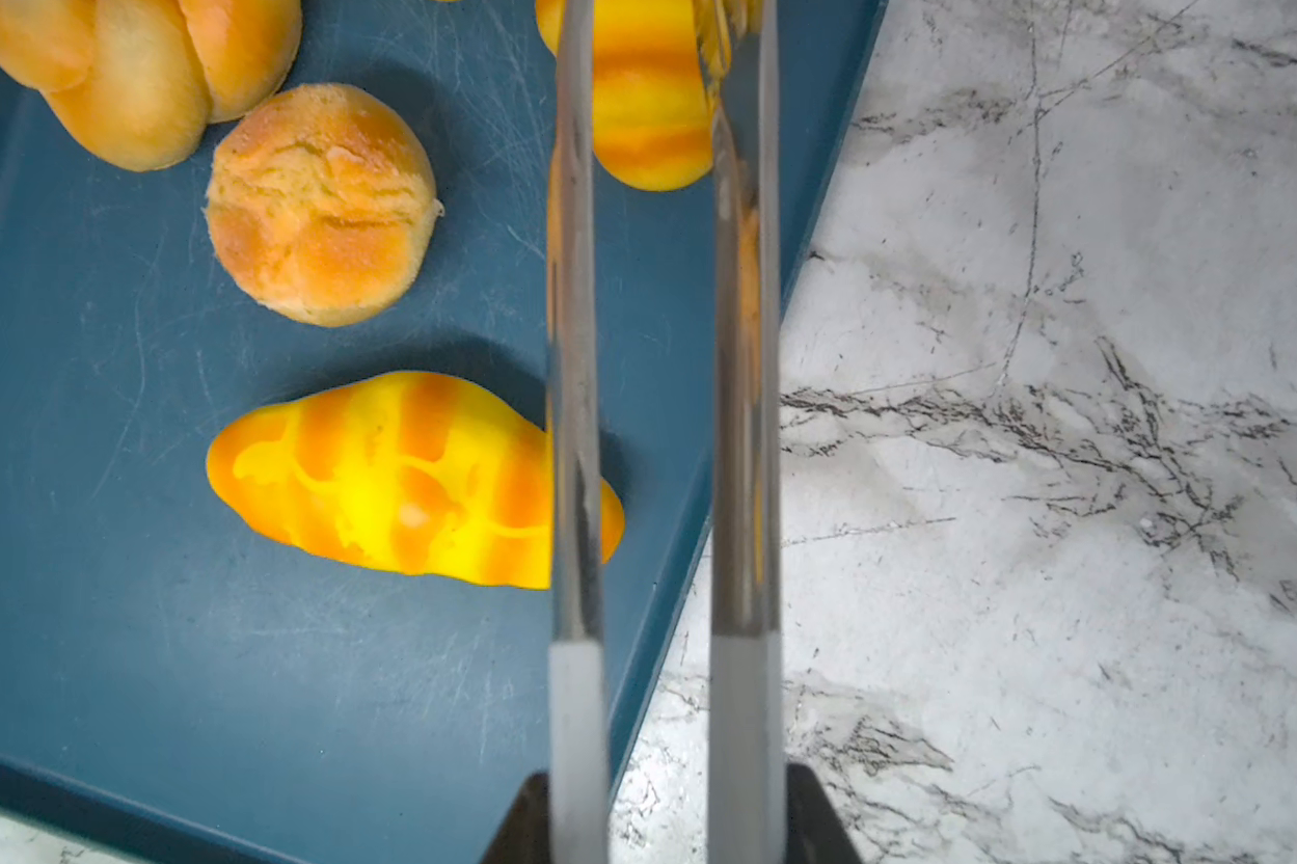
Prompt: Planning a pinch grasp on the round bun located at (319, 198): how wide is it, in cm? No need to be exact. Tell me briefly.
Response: About 7 cm.

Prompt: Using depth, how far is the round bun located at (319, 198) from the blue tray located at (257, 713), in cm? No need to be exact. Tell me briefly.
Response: ~17 cm

